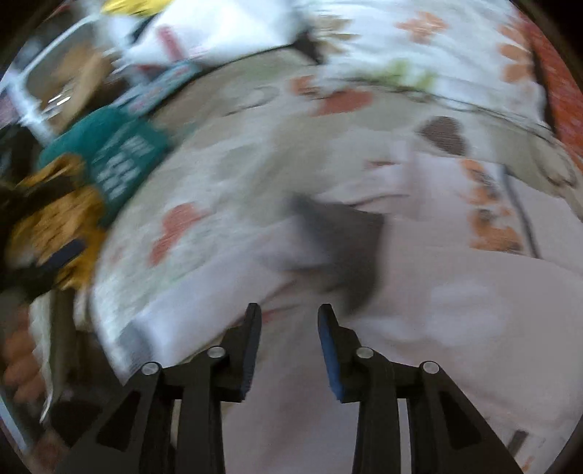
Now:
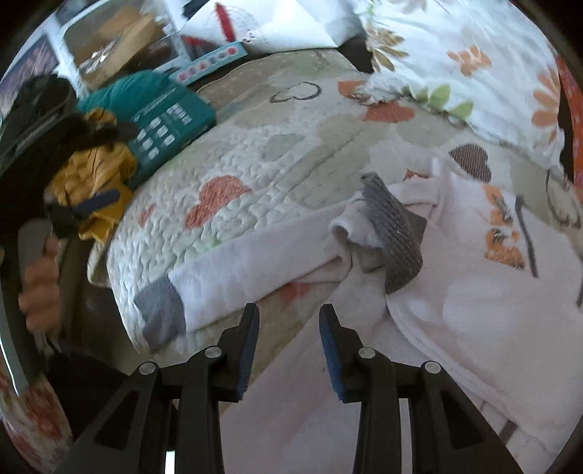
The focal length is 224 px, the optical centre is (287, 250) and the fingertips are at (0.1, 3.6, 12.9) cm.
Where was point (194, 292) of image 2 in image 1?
[165, 331]
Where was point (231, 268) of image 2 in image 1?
[195, 302]
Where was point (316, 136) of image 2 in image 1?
[271, 143]
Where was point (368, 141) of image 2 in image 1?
[327, 137]
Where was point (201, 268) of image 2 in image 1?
[168, 305]
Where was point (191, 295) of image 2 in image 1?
[163, 334]
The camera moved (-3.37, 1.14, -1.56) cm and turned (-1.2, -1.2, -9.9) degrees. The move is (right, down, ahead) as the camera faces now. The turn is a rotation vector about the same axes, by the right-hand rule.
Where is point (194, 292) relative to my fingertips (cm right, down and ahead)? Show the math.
Match in image 1: (165, 331)
Lens distortion: too large to triangulate
Depth by eye ~ 19.8 cm
Right of the camera ~ -8.9 cm
Down from the camera ~ 4.1 cm
From the fingertips = (right, down, depth) - fingertips = (-8.9, 4.1, 19.8) - (0.1, 3.6, 12.9) = (-9.0, 0.5, 6.9) cm
Would the fingertips close on that exact spot? no
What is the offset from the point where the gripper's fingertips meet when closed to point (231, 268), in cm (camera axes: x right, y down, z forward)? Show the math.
Match in image 1: (195, 302)
Lens distortion: too large to triangulate
Depth by eye ~ 20.1 cm
Right of the camera = (x - centre x) * depth / focal length = (231 - 287) * 20.1 / 224 = -5.0 cm
Down from the camera = (y - centre y) * depth / focal length = (268 - 250) * 20.1 / 224 = 1.6 cm
From the fingertips = (right, down, depth) - fingertips = (-5.0, 1.6, 20.1) - (0.1, 3.6, 12.9) = (-5.1, -2.0, 7.2) cm
Would the fingertips close on that exact spot? no
